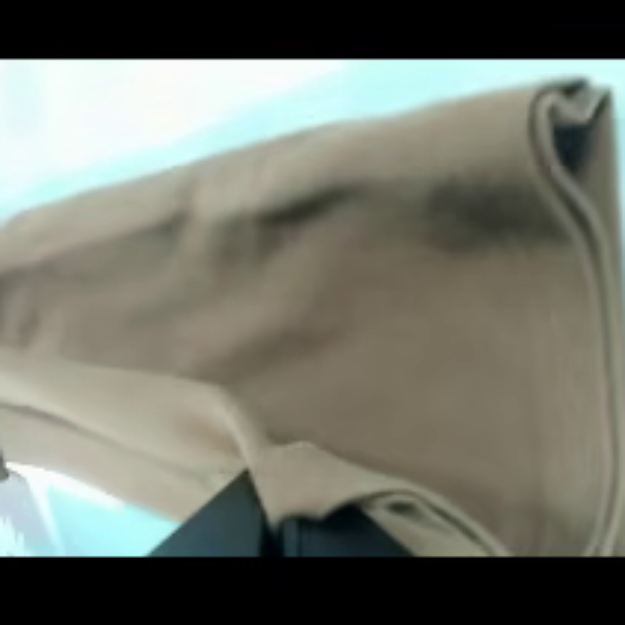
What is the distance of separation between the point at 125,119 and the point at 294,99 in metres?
0.105

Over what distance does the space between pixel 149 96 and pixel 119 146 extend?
0.034m

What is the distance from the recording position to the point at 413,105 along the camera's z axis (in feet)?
0.703

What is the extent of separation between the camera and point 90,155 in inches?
13.31

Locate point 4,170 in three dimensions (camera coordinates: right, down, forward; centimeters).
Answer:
(-18.3, -8.5, 39.9)

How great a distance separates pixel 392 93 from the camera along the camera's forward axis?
21.8 cm

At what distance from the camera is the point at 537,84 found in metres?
0.189

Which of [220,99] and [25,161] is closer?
[220,99]

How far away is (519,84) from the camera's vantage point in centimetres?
19.2

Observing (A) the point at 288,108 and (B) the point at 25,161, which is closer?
(A) the point at 288,108

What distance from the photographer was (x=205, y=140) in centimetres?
28.0

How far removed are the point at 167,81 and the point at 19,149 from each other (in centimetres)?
14.4

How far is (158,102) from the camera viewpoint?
29.4 cm

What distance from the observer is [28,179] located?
383 mm

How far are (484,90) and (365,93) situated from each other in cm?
4.1

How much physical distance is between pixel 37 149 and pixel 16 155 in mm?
24

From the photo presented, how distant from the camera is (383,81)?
0.718ft

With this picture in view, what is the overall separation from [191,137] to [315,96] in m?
0.070

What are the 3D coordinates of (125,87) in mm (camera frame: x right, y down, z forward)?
(-84, -101, 306)

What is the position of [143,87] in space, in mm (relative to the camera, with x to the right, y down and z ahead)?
(-74, -98, 298)
